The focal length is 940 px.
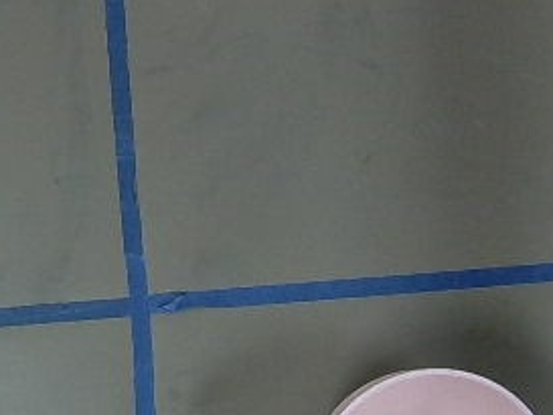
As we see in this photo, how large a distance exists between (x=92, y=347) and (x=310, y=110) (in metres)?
0.17

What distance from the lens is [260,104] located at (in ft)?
1.60

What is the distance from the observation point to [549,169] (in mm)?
518

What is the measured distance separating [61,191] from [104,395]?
0.354 ft

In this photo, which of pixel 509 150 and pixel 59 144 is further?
pixel 509 150

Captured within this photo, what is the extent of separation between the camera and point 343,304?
0.50 metres

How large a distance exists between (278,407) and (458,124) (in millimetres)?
175

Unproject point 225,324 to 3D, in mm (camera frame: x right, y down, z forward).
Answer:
(-26, 61, 487)

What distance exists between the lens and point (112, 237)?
1.559 ft

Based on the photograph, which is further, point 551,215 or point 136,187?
point 551,215

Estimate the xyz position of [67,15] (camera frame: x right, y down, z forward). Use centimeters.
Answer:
(-10.5, -9.7, 47.0)

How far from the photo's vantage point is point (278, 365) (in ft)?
1.62

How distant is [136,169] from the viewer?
1.566ft

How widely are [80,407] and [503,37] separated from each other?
0.954 feet

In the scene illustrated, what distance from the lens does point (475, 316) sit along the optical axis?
1.682 feet

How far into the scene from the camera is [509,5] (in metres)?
0.51

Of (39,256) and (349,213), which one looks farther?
(349,213)

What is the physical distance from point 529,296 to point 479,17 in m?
0.15

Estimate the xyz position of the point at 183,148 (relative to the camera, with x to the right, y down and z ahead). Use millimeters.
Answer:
(-48, -30, 482)

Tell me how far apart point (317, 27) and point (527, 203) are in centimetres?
14.4

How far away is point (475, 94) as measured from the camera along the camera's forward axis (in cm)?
51.0
